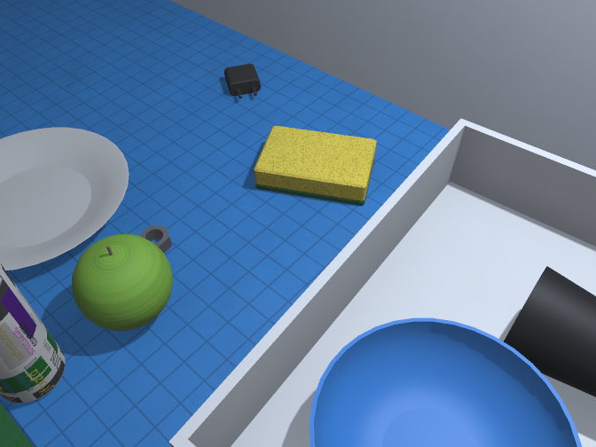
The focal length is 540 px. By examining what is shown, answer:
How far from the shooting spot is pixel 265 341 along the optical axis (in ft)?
1.185

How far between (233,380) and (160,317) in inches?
5.62

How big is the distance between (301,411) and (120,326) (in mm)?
155

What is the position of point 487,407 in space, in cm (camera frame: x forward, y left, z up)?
(39.4, -13.6, -13.2)

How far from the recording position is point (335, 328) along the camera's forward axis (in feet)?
1.474

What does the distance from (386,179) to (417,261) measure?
0.111 m

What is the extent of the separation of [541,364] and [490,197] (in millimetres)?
202

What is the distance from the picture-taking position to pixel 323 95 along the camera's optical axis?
2.203 ft

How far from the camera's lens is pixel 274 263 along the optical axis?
499 mm

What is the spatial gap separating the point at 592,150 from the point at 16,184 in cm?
78.3

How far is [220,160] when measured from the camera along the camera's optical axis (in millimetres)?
595

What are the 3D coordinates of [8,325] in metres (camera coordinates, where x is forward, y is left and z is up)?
(0.350, 0.191, -0.067)

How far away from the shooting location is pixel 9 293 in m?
0.347

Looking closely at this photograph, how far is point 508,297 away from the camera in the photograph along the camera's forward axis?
0.467 m

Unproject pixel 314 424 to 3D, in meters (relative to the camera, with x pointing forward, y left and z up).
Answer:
(0.351, -0.011, -0.130)

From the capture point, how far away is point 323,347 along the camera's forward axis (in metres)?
0.438

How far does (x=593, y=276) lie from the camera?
48.1 centimetres
